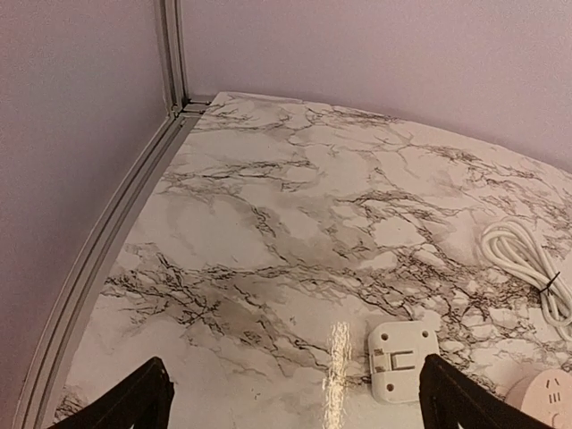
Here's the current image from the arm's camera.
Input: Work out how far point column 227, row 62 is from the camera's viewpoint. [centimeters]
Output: Looks like 43.2 cm.
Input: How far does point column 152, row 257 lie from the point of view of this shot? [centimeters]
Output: I'd estimate 25.7 cm.
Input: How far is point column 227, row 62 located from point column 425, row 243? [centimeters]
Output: approx 39.4 cm
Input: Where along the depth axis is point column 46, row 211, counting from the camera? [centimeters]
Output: Roughly 23.0 cm from the viewpoint.
